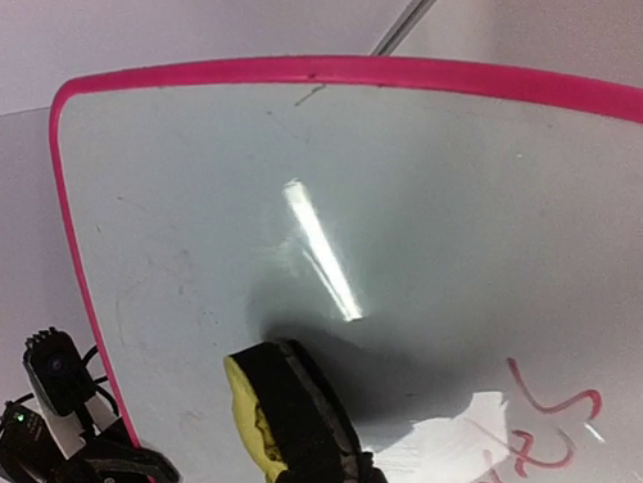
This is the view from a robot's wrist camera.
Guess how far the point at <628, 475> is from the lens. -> 7.7 cm.
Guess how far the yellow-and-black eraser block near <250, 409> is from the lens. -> 10.0 cm.
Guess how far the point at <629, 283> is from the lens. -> 6.7 cm.
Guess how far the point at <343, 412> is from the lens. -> 9.8 cm.
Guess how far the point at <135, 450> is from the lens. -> 21.0 cm.
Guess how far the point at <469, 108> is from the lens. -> 7.4 cm.
